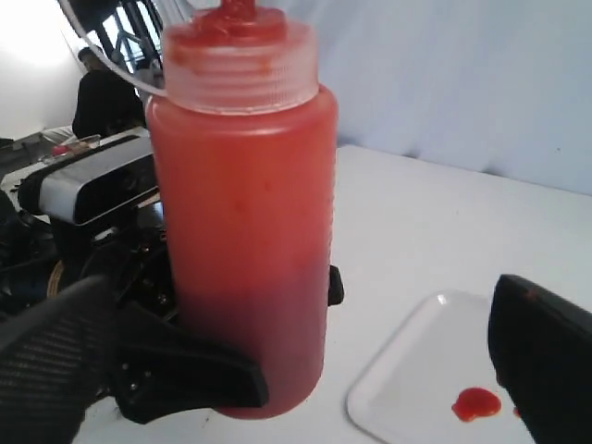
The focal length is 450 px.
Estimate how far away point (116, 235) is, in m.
0.24
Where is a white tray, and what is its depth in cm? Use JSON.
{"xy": [412, 379], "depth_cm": 43.8}
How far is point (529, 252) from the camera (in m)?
0.57
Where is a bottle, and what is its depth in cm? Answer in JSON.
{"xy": [245, 231], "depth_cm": 15.5}
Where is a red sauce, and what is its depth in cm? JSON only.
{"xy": [476, 404], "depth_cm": 39.6}
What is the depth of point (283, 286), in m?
0.17
